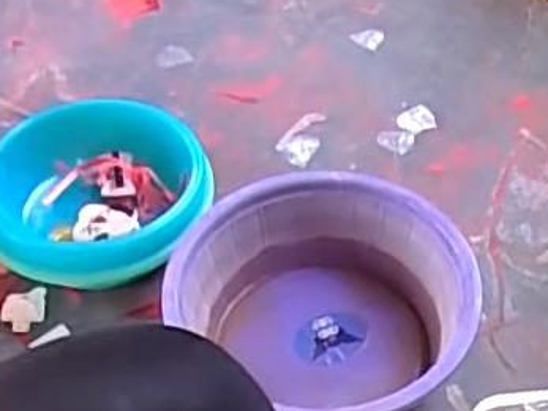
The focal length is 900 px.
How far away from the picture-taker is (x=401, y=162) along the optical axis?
1124 mm

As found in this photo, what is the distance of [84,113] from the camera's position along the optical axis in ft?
3.461

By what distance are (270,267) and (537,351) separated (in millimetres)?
295

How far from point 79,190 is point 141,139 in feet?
0.322

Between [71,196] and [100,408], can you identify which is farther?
[71,196]

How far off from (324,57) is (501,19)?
0.891 feet

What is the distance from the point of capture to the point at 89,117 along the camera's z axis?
1.050m

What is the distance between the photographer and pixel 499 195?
1078 millimetres

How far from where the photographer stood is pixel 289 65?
125.4 cm

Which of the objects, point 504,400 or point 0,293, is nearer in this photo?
point 504,400

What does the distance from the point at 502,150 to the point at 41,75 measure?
664 millimetres

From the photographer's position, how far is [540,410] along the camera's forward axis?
0.766m

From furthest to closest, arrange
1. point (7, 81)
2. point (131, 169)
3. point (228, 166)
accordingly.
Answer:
point (7, 81) > point (228, 166) > point (131, 169)

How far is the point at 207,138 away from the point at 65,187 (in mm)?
193

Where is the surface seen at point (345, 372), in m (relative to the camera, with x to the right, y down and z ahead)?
(0.072, 0.167, 0.917)

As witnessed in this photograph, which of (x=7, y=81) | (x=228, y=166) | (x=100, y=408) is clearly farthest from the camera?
(x=7, y=81)

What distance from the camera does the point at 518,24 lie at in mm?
1282

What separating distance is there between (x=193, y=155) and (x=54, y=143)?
0.165 meters

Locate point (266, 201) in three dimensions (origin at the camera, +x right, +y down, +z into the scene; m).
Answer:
(-0.008, -0.004, 0.957)

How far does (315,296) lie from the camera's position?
97.4cm

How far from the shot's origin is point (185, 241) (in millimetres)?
933

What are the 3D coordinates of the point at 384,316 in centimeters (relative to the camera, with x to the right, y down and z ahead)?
(11.8, 11.8, 96.2)
